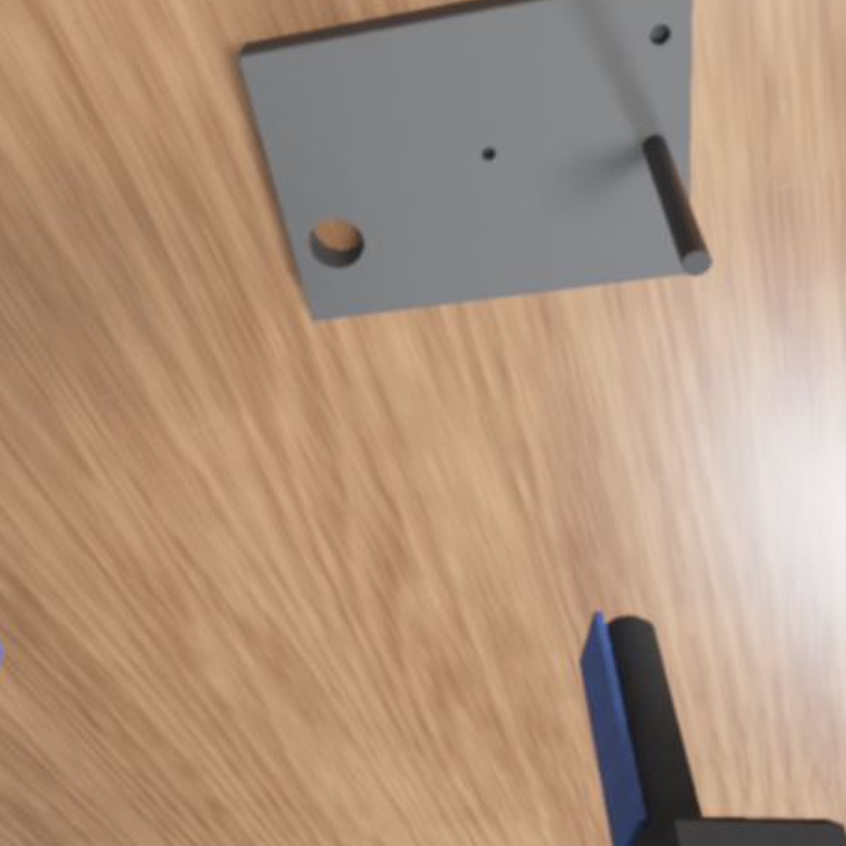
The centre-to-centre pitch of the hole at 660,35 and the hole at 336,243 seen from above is 11.1cm.
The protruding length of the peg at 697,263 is 6.6cm.
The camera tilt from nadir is 40 deg.
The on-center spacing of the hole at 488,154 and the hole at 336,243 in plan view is 5.6cm.
